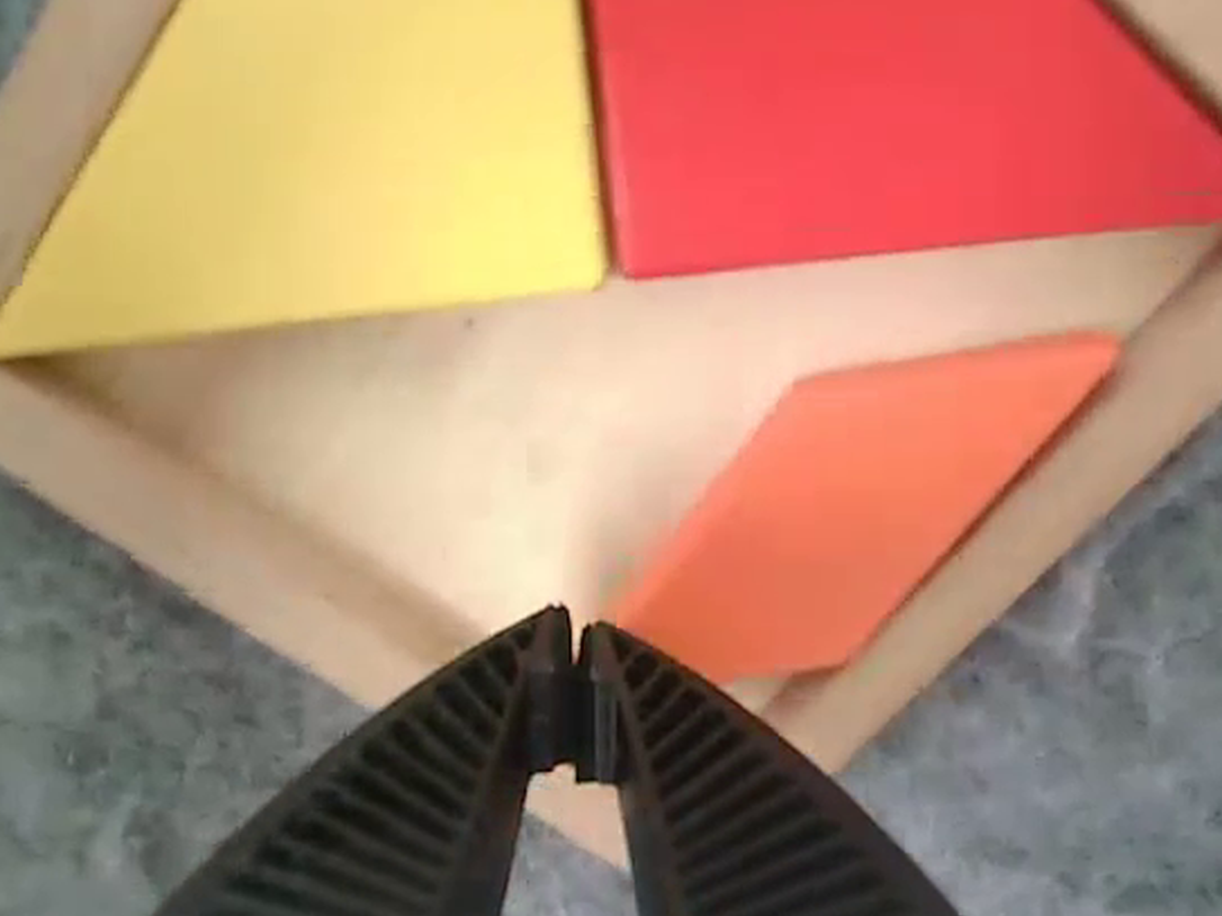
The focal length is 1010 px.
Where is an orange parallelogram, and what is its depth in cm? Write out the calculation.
Location: (860, 496)
Opposite edges: (778, 402), (946, 552)
Apparent size = √((946 − 778)² + (552 − 402)²) = 225 px
Physical size ≈ 2.7 cm
Distance = focal length × physical size / apparent size = 1010 × 2.7 / 225 = 12.1 cm
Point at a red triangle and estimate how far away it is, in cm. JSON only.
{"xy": [883, 102], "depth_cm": 10.3}
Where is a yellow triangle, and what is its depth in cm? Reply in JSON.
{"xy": [345, 147], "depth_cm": 10.4}
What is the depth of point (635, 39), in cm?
10.0
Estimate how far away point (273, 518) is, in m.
0.12
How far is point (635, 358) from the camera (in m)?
0.12
